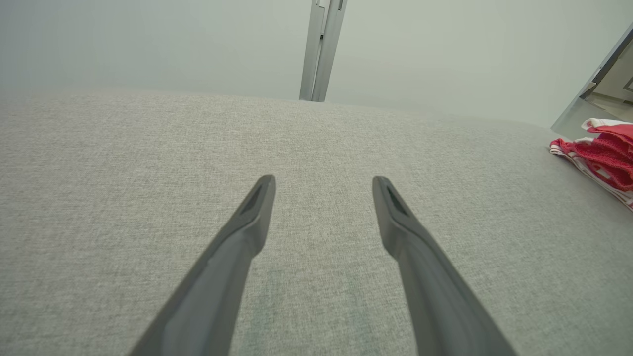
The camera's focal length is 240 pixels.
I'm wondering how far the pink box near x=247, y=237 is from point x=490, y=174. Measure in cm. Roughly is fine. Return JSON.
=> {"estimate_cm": null}
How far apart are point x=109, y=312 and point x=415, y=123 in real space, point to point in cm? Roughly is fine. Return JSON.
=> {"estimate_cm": 38}
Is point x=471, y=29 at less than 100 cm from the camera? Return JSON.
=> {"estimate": true}
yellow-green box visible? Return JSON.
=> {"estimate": false}
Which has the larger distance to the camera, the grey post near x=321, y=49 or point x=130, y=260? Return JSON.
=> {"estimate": "grey post near x=321, y=49"}
